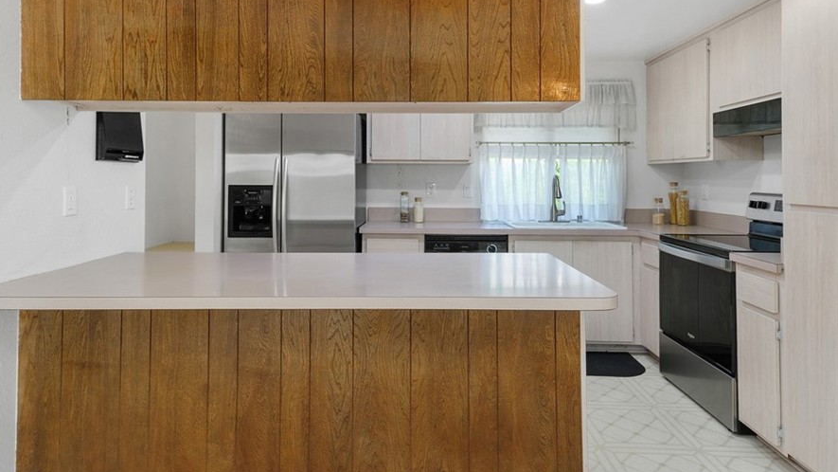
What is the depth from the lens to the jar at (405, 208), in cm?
403.1
